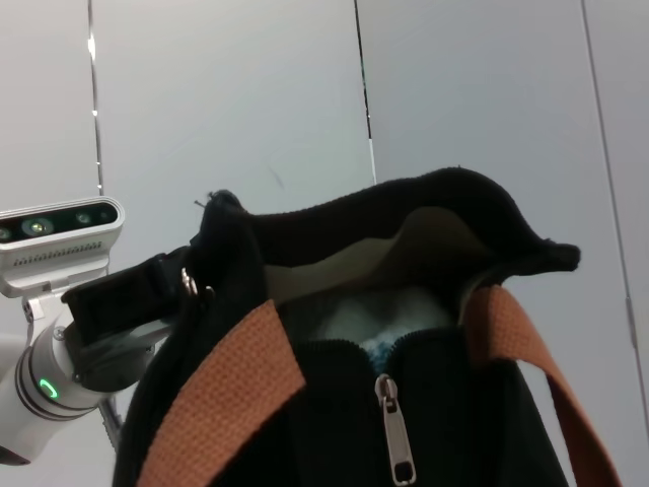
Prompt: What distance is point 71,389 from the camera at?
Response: 332 millimetres.

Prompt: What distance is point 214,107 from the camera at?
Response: 844 millimetres.

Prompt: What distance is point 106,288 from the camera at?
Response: 241 millimetres.

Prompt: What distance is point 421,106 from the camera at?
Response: 836 millimetres.

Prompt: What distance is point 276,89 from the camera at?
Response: 887 millimetres.

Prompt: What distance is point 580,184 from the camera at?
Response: 631 millimetres.

